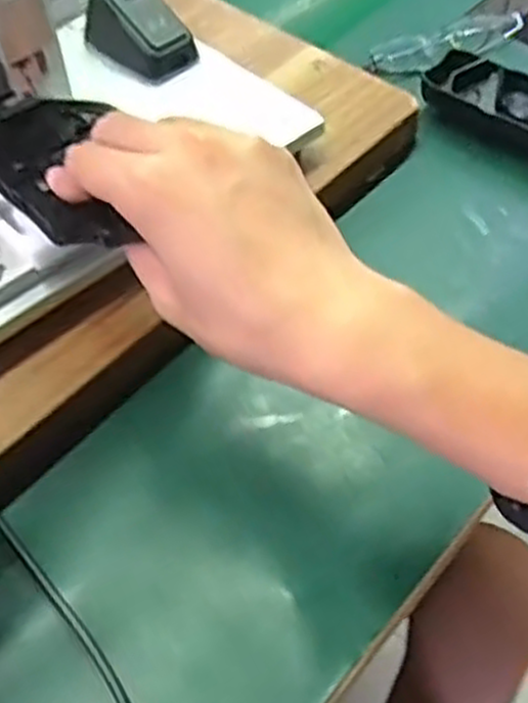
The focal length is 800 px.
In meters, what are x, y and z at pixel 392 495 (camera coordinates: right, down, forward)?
(0.063, 0.071, 0.387)

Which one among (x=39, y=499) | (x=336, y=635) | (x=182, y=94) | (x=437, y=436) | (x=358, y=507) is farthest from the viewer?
(x=182, y=94)

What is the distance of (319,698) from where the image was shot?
0.328 meters

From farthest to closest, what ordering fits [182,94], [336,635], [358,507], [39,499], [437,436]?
[182,94] → [39,499] → [358,507] → [336,635] → [437,436]

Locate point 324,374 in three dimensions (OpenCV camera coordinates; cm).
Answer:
(2.3, 0.9, 29.6)

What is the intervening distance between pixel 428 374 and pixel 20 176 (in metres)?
0.216

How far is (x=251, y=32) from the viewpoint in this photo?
1.919ft

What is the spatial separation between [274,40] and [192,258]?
0.326 m

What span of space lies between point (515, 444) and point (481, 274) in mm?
220

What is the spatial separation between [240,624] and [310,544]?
0.060m

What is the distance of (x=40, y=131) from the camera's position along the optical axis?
1.335 feet

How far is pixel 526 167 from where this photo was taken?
0.535 m

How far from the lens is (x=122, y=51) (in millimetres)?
512

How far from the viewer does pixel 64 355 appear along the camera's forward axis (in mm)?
404

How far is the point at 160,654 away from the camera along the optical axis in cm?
33.3

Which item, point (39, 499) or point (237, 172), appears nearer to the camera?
point (237, 172)

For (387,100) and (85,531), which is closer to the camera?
(85,531)

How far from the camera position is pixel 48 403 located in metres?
0.391

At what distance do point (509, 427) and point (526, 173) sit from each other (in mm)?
299

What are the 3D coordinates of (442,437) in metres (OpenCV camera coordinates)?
(0.067, 0.032, 0.292)

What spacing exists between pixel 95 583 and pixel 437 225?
0.978 feet

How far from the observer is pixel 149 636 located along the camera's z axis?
0.338m

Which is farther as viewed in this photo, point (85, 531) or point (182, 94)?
point (182, 94)
